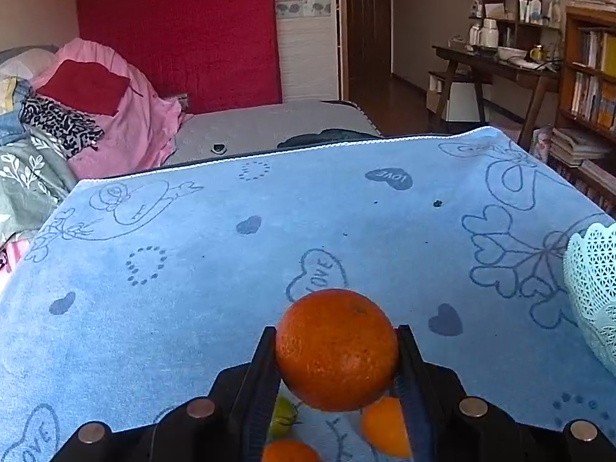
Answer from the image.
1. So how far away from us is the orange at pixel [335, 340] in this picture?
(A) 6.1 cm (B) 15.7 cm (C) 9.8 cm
(C) 9.8 cm
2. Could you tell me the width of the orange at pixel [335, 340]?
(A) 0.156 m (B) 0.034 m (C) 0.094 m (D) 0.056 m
(B) 0.034 m
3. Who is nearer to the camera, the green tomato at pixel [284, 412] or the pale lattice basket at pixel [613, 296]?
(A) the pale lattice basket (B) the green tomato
(B) the green tomato
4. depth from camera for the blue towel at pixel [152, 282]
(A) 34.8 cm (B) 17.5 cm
(A) 34.8 cm
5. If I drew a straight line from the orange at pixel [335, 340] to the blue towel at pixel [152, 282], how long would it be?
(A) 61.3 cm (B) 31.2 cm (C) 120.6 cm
(B) 31.2 cm
